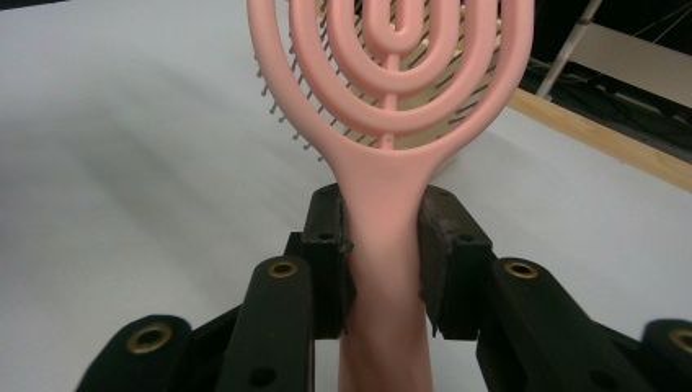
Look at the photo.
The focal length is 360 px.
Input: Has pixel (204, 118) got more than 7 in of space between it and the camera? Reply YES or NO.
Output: YES
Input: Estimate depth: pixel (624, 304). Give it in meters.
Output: Close to 0.228 m.
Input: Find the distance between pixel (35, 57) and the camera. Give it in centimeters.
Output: That's 34.2 cm.
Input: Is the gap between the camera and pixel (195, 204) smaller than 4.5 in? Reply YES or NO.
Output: NO
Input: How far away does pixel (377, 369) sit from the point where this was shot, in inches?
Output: Estimated at 3.5 in.
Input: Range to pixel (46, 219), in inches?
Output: 8.7 in, roughly.
